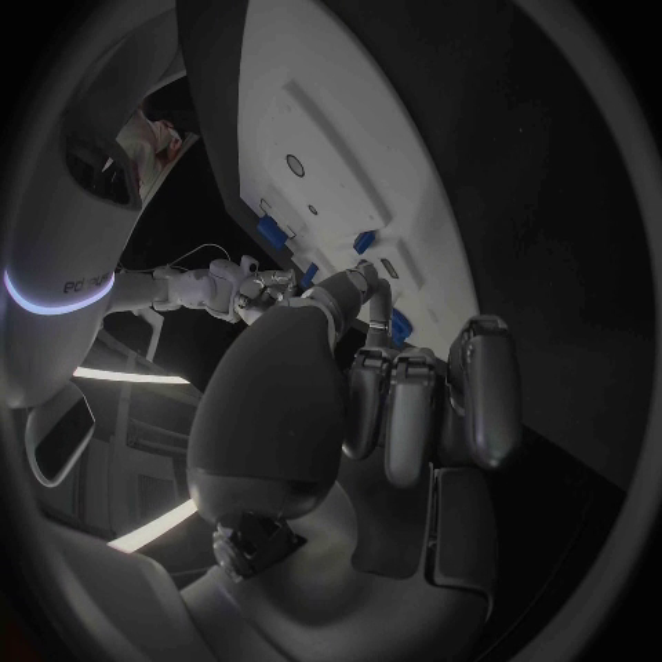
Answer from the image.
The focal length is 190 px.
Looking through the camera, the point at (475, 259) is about 108 mm away.
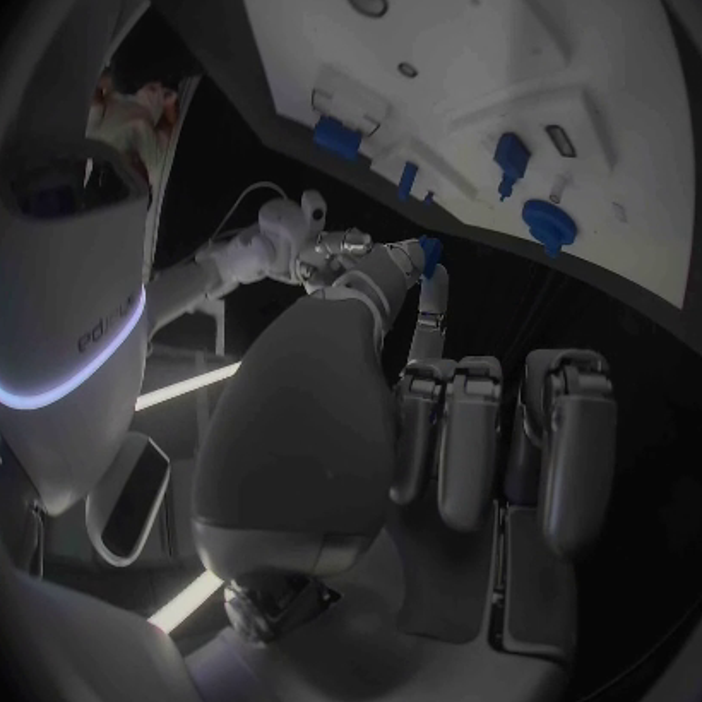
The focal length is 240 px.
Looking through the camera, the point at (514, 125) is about 89 mm away.
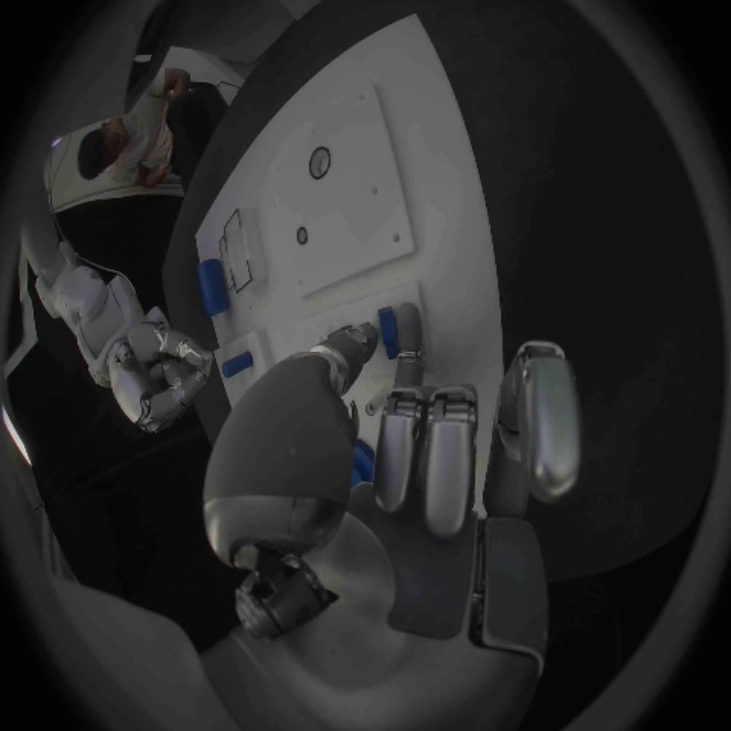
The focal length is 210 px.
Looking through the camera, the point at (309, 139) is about 124 mm away.
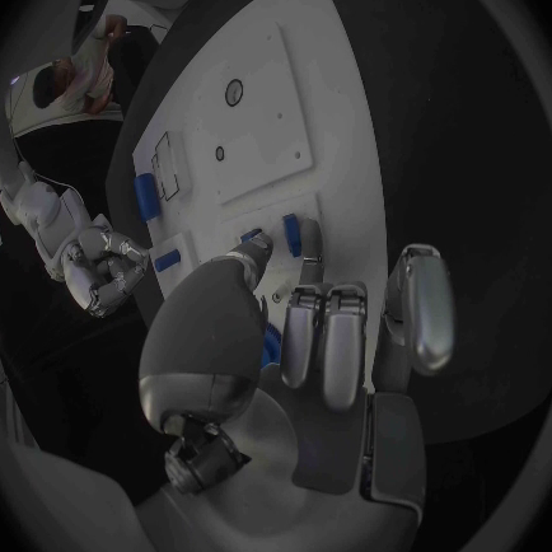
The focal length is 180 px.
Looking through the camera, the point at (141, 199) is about 210 mm away.
